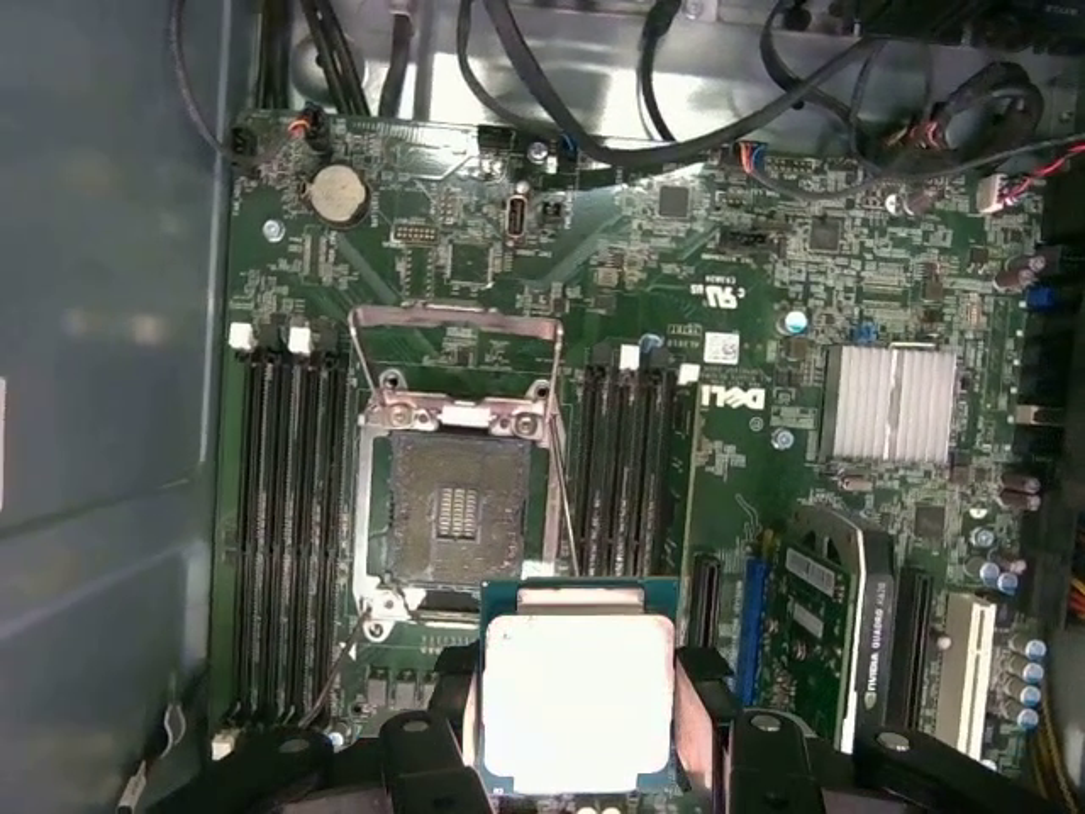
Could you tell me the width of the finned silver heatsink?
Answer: 4.7 cm
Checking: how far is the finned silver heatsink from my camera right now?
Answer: 24.7 cm
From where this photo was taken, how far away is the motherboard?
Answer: 25.2 cm
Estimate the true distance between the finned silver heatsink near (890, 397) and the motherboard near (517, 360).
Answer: 13.9 cm
